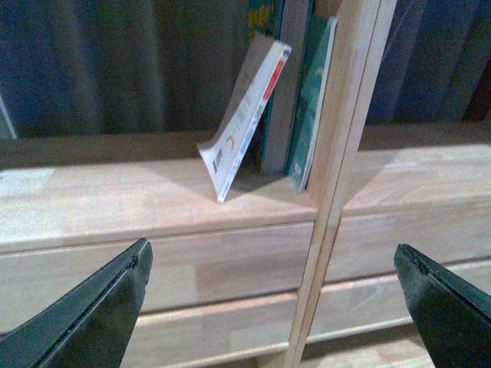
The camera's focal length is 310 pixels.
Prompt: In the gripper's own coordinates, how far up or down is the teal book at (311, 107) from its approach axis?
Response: down: 1.5 inches

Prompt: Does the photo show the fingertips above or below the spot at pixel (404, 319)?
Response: above

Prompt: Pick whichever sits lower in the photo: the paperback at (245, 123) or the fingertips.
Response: the fingertips

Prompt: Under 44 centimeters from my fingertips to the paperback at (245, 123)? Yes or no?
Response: yes

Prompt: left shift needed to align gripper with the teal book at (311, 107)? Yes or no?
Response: no

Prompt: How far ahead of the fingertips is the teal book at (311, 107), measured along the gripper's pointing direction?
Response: 12.3 inches

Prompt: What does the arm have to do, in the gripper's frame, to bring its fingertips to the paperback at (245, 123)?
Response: left: 0.3 inches, down: 2.0 inches, forward: 11.5 inches

